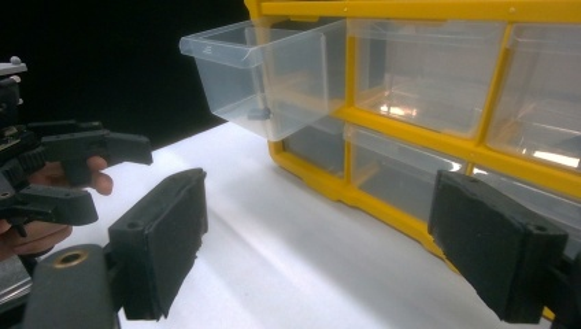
Depth of the spot at column 481, row 289 from the viewer? -> 2.9 inches
Tell me the distance between the camera and the spot at column 108, row 34. -> 19.1 inches
which is nearer, the spot at column 392, row 266 or the spot at column 29, row 167 -> the spot at column 29, row 167
From the spot at column 392, row 266, how far is the spot at column 25, row 133? -> 13.0 inches
Find the distance between the spot at column 507, row 161 and the camera. -> 8.0 inches
